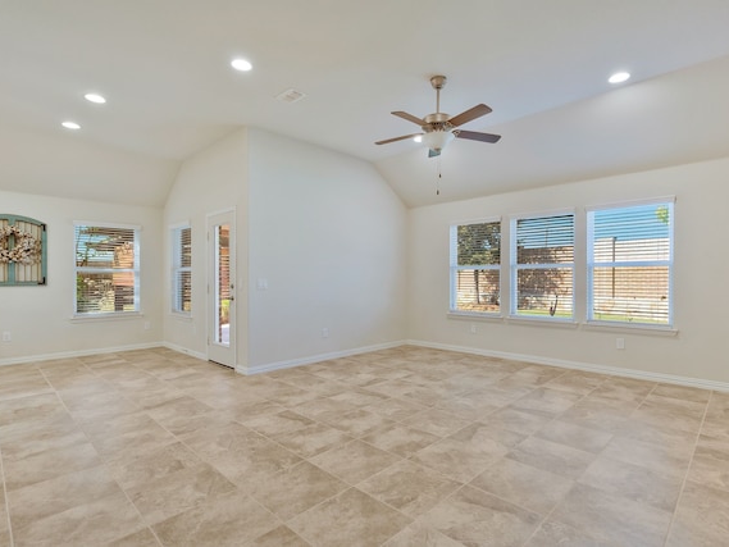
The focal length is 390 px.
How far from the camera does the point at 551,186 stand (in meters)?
5.31

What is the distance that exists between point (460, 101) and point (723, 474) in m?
3.67

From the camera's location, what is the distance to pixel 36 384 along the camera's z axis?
4593 millimetres

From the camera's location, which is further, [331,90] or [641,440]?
[331,90]

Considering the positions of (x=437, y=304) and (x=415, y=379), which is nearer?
(x=415, y=379)

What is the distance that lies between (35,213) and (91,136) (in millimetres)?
1669

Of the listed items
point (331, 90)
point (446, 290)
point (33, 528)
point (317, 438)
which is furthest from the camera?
point (446, 290)

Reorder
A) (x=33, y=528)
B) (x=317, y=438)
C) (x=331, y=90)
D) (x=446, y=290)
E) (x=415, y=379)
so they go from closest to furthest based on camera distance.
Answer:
1. (x=33, y=528)
2. (x=317, y=438)
3. (x=331, y=90)
4. (x=415, y=379)
5. (x=446, y=290)

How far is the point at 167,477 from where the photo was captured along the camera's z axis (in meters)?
2.46

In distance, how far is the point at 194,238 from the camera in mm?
5999

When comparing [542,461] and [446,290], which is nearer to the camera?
[542,461]

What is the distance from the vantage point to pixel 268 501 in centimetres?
217

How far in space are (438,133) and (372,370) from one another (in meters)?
3.02

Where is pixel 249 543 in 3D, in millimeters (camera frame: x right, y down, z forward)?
(-523, 1234, 1828)

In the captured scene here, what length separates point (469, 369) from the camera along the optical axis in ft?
16.7

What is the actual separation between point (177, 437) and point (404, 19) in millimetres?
3485

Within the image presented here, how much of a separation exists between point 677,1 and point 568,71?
0.94 m

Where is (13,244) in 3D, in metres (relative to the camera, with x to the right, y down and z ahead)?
(-4.89, -0.41, 5.73)

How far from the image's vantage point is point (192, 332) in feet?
19.9

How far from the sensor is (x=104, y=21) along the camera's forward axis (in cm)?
285

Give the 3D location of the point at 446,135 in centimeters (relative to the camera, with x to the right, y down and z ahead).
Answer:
(73, -122, 346)

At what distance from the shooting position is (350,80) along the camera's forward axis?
3.64 meters

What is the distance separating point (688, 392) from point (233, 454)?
4455mm
